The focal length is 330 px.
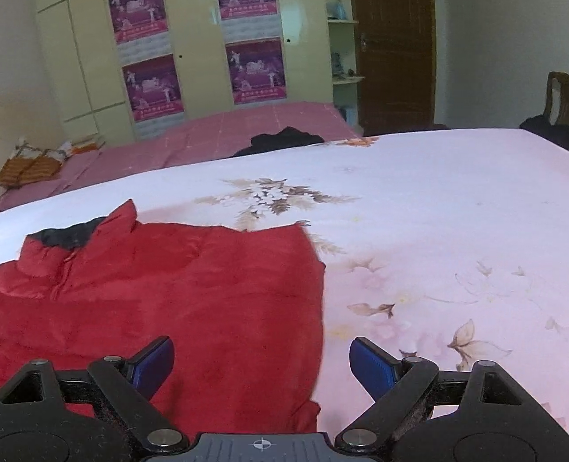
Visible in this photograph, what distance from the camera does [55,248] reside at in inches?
13.60

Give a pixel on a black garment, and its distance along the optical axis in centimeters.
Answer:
(285, 139), 109.7 centimeters

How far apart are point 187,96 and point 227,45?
46.3cm

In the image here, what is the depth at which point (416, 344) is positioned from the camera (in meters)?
0.226

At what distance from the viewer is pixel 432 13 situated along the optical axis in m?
2.359

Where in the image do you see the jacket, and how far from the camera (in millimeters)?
[195,293], 273 millimeters

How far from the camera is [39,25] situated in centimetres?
156.2

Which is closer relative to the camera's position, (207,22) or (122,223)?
(122,223)

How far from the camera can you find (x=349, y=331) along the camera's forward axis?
0.802ft

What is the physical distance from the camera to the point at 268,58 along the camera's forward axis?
2087mm

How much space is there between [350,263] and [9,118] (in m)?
2.087

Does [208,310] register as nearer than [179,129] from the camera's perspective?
Yes

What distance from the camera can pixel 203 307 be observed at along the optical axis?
9.98 inches

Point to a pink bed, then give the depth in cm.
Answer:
[262,122], 158.8 cm

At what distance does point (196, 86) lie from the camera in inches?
83.18

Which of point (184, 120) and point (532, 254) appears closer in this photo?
point (532, 254)

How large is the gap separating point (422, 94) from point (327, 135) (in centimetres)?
206.6

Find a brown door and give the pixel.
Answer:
(393, 44)

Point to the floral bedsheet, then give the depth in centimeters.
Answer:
(461, 231), 33.4 centimeters

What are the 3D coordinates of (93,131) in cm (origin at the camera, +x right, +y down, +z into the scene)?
(-141.3, -78.3, 211.7)

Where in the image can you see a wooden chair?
[568,101]

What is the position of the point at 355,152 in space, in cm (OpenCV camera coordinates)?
(11.9, -13.1, 53.3)

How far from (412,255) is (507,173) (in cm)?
30.2
